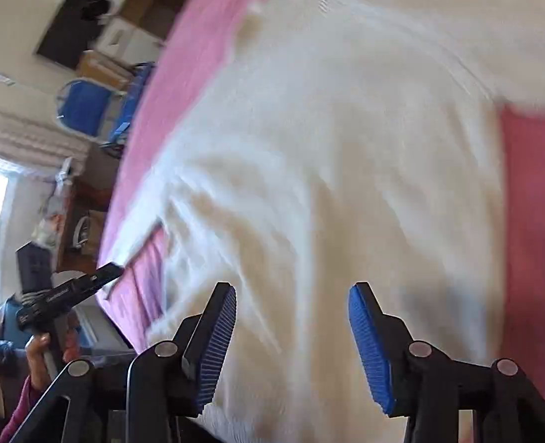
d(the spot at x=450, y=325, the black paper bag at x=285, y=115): no black paper bag in this image
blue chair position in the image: x=89, y=104
